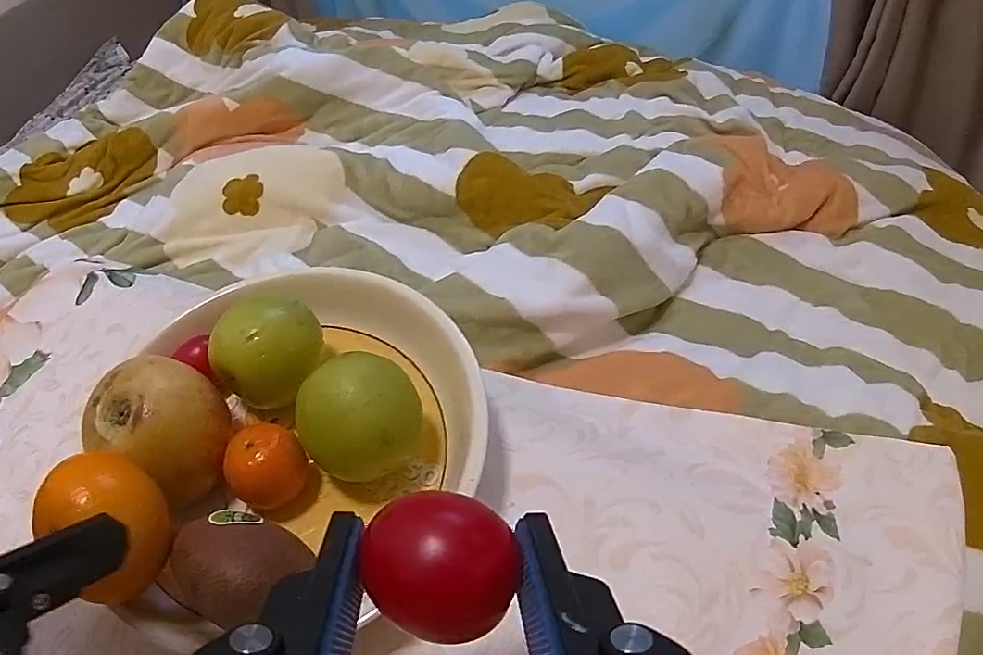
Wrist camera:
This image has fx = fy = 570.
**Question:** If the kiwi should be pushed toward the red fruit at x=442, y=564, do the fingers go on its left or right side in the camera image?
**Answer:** left

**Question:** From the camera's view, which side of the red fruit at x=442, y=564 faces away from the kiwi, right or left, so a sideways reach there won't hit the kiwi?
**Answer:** right

